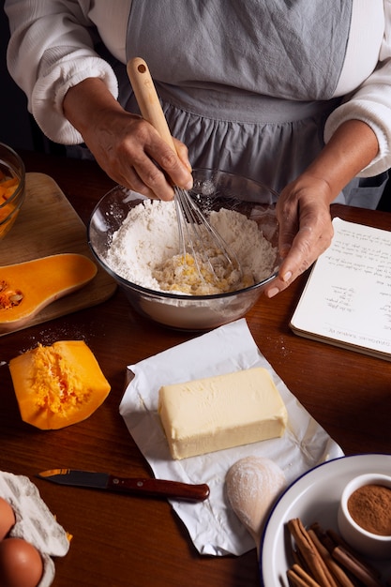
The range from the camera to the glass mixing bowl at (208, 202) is 115.0 cm.
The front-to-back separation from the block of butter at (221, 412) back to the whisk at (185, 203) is 17.6 cm.
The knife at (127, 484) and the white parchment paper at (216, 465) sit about 8.9 cm from each other.
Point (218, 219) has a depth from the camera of 113.2 cm.
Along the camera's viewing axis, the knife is 89.9 cm out.
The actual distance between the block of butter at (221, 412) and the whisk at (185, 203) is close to 28.2 cm.
